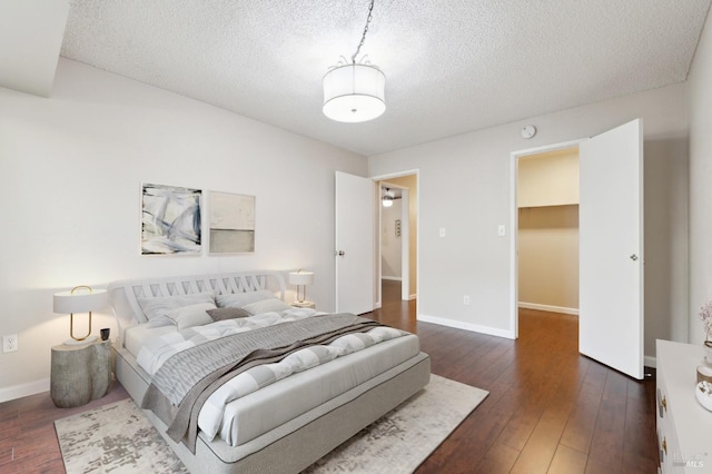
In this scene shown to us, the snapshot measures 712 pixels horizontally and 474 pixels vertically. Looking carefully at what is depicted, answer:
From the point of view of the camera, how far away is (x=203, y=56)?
8.54 feet

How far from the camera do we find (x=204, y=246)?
346 cm

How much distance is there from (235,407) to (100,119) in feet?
9.35

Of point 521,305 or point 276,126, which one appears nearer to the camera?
point 276,126

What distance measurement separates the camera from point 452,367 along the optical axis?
3080 mm

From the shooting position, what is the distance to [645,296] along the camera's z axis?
10.2 feet

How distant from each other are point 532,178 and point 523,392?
4133 mm

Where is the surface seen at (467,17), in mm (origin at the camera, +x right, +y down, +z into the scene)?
(749, -1472, 2115)

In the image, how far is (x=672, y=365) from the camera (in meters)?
1.51

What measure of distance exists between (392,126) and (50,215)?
3.57 m

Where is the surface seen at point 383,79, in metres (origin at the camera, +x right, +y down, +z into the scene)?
(0.20, -1.17, 2.35)

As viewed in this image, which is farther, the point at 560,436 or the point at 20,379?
the point at 20,379

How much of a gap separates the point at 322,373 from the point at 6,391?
100 inches

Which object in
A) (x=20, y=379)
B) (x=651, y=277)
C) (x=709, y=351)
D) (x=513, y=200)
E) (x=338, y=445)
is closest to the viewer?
(x=709, y=351)

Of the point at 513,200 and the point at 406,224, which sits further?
the point at 406,224

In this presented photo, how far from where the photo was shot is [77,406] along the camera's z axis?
91.2 inches

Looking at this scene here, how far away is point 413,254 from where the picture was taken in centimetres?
722

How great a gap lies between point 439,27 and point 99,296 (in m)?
3.20

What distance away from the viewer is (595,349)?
3.21 meters

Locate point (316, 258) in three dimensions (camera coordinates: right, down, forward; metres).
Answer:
(-0.59, 0.32, 4.68)

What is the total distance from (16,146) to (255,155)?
6.81 ft

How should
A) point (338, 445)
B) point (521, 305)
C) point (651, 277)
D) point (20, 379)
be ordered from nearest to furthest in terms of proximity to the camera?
point (338, 445) < point (20, 379) < point (651, 277) < point (521, 305)

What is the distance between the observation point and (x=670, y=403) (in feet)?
3.93
